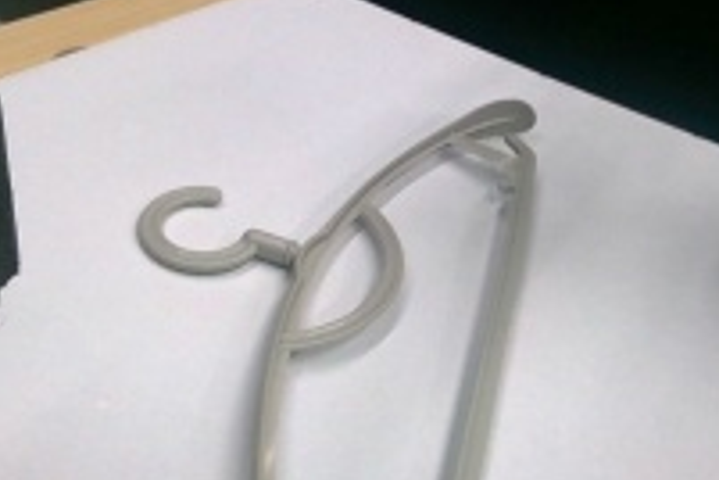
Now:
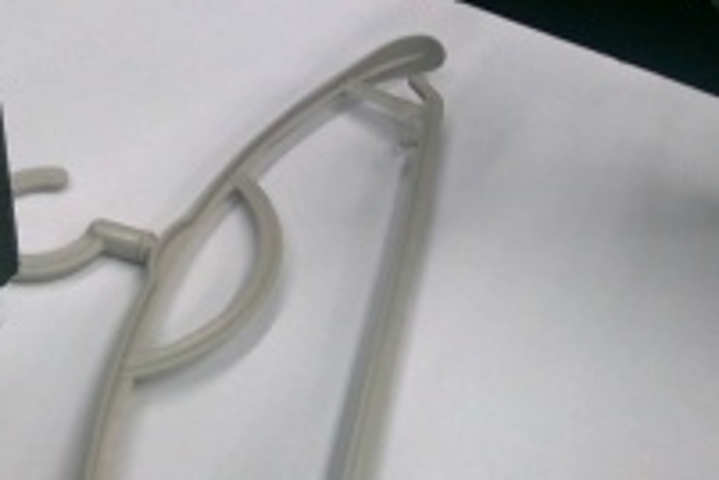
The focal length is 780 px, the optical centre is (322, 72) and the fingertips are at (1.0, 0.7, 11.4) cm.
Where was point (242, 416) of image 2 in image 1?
[377, 390]
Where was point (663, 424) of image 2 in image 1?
out of view
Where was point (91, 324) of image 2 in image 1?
[248, 310]
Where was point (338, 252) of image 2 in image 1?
[448, 273]
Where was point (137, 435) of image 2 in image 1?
[293, 398]
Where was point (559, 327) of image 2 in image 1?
[644, 347]
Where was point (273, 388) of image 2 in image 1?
[401, 371]
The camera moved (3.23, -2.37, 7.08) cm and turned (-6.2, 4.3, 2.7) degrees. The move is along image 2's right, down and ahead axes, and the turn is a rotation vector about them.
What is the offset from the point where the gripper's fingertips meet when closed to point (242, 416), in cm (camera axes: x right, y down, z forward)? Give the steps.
In image 1: (377, 390)
Lens distortion: small
Corrected for the turn = (377, 390) rotated by (6.2, -4.3, -2.7) degrees = (330, 293)
Disparity in y = 293 - 416 = -123 px
Pixels from centre = 293 - 72 = 221 px
Depth = (focal length · move down - pixels from centre · move ahead) / disparity = (780 · (-2.37) - 221 · 7.08) / (-123) = (-1848.6 - 1564.68) / (-123) = -3413.28 / (-123) = 27.8 cm
Right of the camera = (x - centre x) · depth / focal length = (242 - 322) · 27.8 / 780 = -2.9 cm
Down from the camera = (y - centre y) · depth / focal length = (416 - 72) · 27.8 / 780 = 12.3 cm
Offset = (right, down, depth) - fingertips = (-2.9, 12.3, 27.8) - (1.0, 0.7, 11.4) = (-3.9, 11.6, 16.4) cm
Is that point where the fingertips would close? no
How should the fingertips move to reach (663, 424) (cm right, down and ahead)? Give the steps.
In image 1: out of view, so can't triangulate
Depth by eye ≈ 30.3 cm
Right of the camera ≈ 13.4 cm
Down from the camera ≈ 13.8 cm
Offset = (right, down, depth) - fingertips = (13.4, 13.8, 30.3) - (1.0, 0.7, 11.4) = (12.4, 13.1, 18.9) cm
Is that point where the fingertips would close? no
